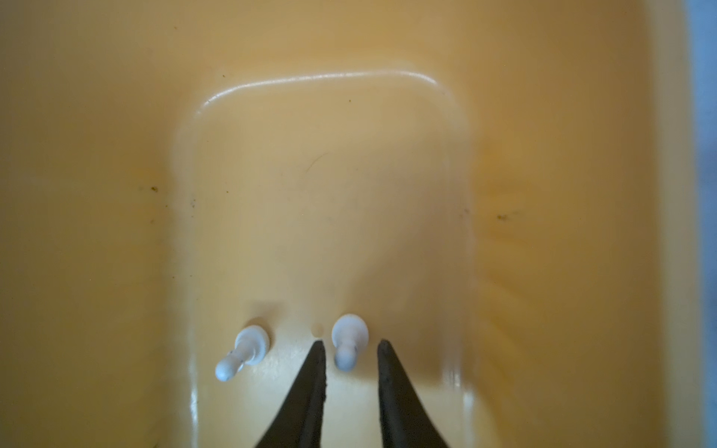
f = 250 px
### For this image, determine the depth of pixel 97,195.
Maybe 9.3 centimeters.

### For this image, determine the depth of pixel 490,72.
Maybe 8.3 centimeters.

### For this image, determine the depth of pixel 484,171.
Maybe 9.7 centimeters.

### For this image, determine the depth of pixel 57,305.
Maybe 8.2 centimeters.

